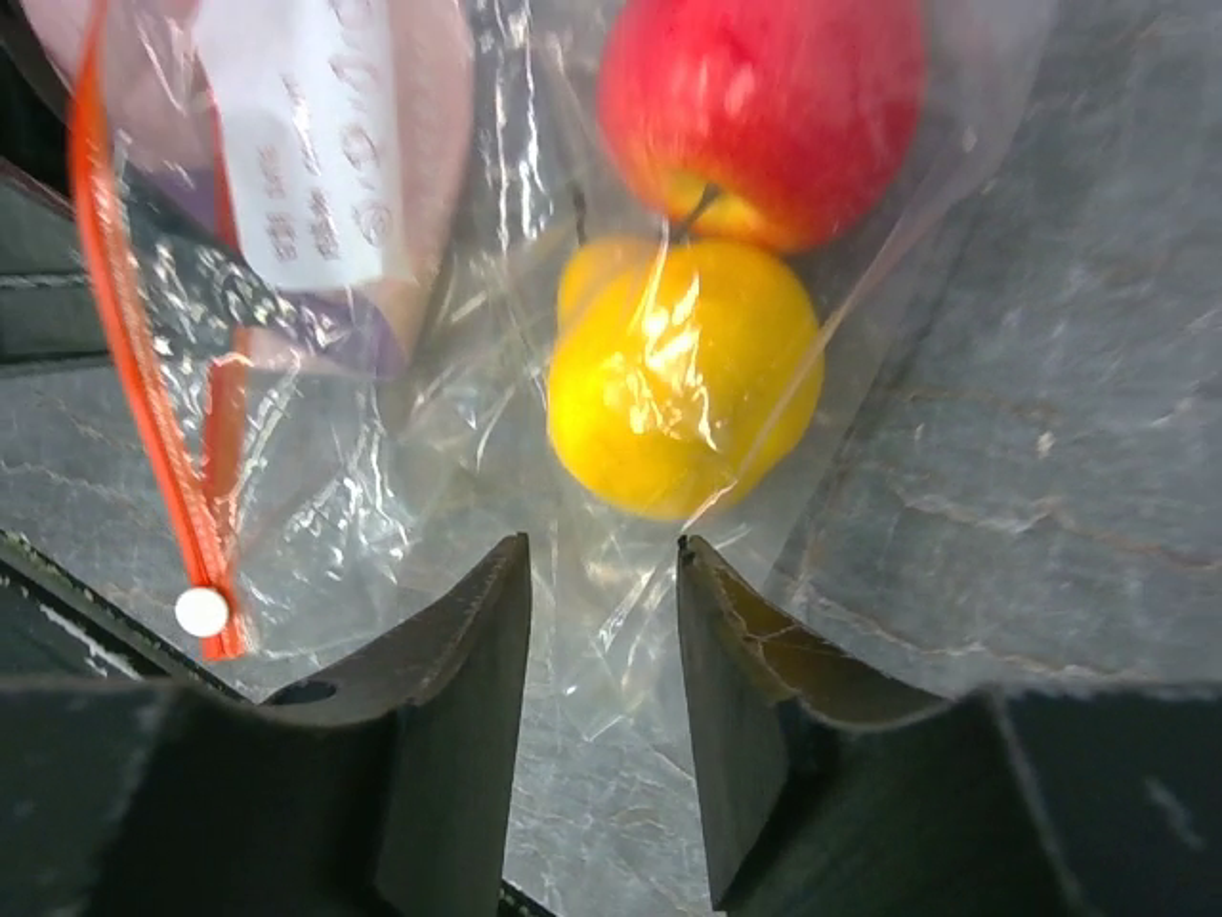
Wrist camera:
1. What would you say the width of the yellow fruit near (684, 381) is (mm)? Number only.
70
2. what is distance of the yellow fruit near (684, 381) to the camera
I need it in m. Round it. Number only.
0.18
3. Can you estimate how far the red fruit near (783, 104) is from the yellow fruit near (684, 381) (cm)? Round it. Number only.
6
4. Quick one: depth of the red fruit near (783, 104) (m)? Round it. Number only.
0.16
